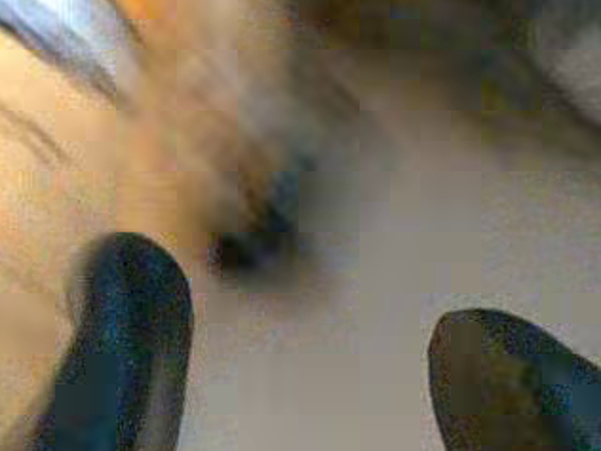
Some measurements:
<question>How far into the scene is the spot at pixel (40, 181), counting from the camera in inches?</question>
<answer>14.9 in</answer>
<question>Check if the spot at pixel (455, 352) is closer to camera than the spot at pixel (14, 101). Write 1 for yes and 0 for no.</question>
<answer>1</answer>
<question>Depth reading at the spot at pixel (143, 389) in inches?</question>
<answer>2.8 in</answer>
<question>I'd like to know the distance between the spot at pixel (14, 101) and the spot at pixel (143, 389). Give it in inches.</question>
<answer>13.0 in</answer>
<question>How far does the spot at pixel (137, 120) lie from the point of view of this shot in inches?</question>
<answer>18.6 in</answer>
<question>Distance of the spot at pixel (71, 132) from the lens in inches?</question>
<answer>16.0 in</answer>
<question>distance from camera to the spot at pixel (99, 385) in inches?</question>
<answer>2.7 in</answer>
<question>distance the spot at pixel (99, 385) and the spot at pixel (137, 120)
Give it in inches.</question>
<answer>16.4 in</answer>
